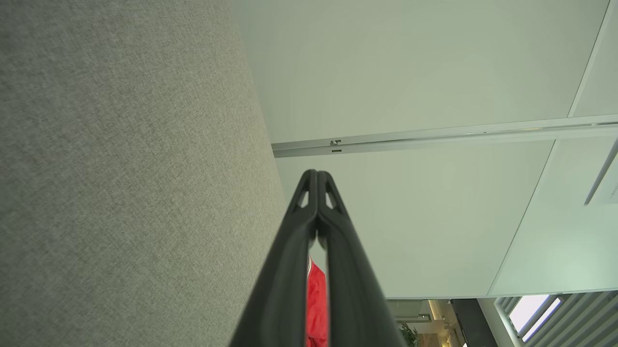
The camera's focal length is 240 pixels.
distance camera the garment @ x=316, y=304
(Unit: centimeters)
Roughly 56.3 centimetres.
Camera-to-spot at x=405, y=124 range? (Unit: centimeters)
Roughly 74.1 centimetres.
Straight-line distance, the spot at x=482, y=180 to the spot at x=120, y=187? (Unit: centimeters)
Roughly 99.3 centimetres.
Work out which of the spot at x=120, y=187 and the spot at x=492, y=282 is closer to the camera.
The spot at x=120, y=187.
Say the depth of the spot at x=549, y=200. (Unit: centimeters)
Roughly 83.1 centimetres.
